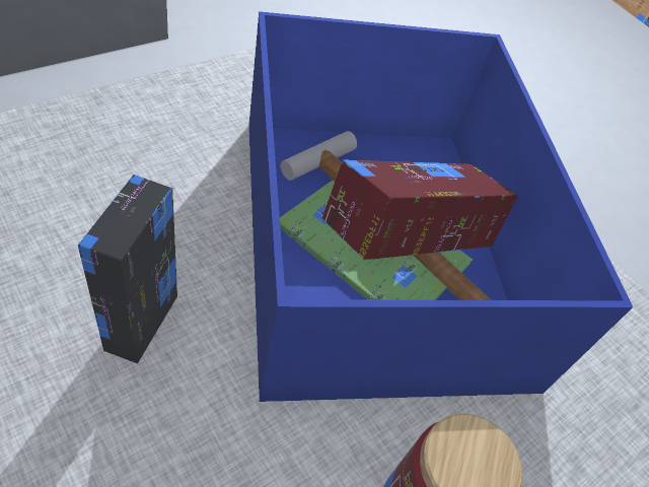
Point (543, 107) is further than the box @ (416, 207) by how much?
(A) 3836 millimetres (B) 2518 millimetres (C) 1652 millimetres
(C) 1652 millimetres
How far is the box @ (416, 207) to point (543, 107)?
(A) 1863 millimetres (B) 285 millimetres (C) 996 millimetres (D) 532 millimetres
(A) 1863 millimetres
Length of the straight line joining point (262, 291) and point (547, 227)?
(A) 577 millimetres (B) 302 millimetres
(B) 302 millimetres
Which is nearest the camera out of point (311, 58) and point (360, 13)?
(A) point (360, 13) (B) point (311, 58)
(B) point (311, 58)
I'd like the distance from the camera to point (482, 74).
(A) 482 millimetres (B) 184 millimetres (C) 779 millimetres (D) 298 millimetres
(C) 779 millimetres
